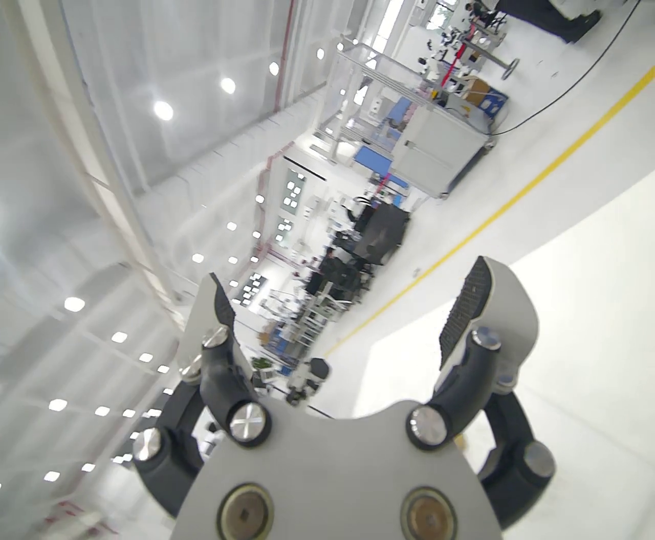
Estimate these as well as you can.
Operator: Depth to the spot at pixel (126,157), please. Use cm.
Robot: 347.6 cm
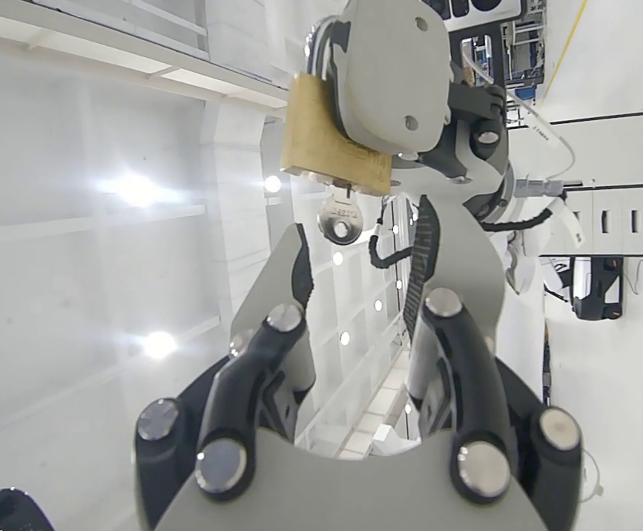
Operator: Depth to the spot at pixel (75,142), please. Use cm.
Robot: 321.0 cm
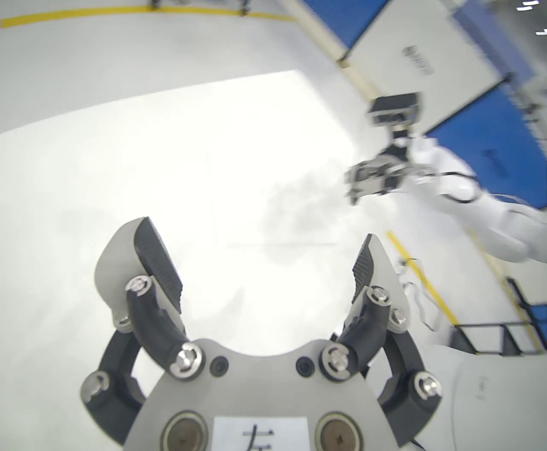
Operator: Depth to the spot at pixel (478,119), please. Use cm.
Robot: 203.3 cm
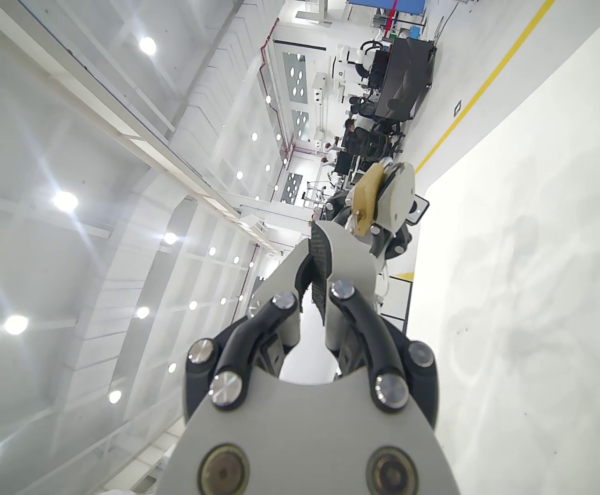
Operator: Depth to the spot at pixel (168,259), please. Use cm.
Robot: 408.3 cm
